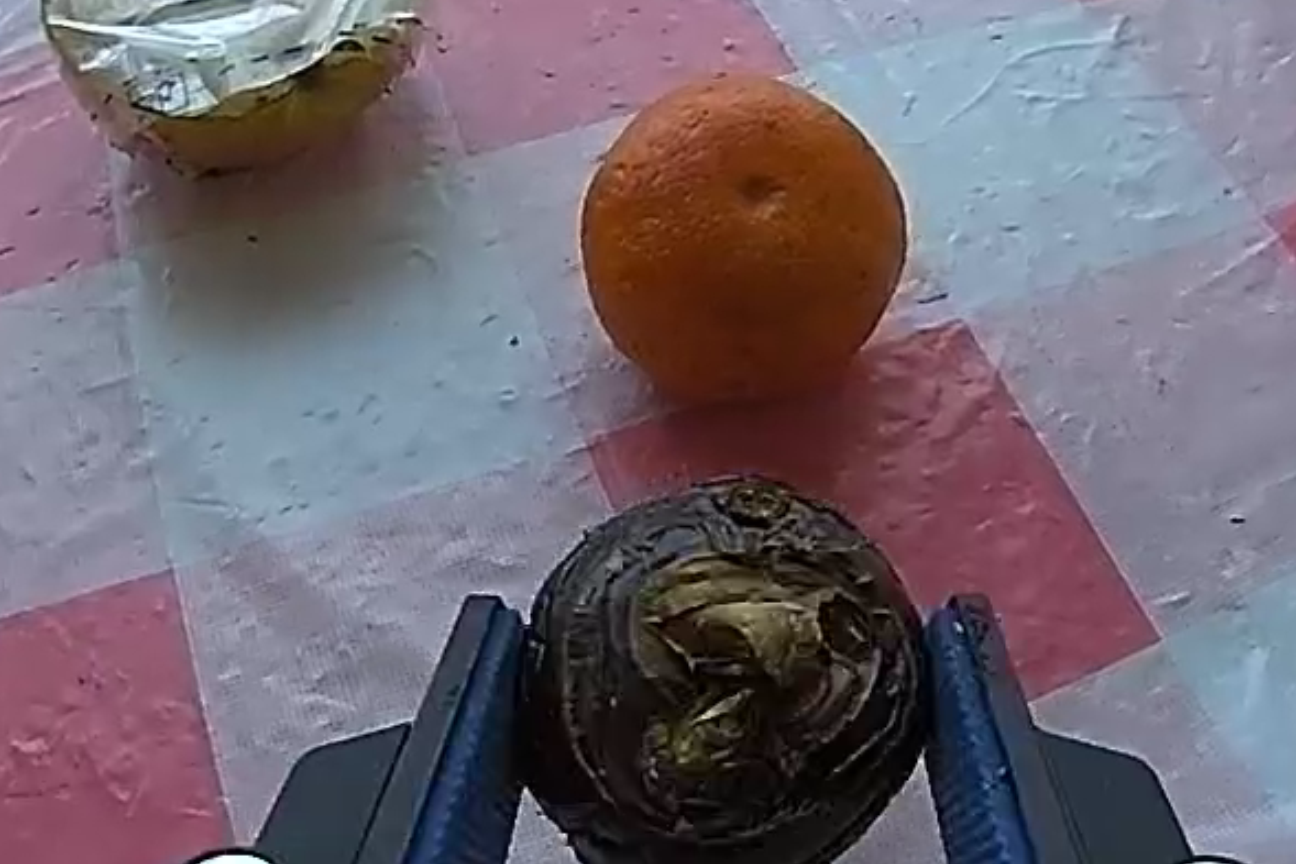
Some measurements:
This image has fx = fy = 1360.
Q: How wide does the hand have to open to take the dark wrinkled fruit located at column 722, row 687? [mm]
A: about 36 millimetres
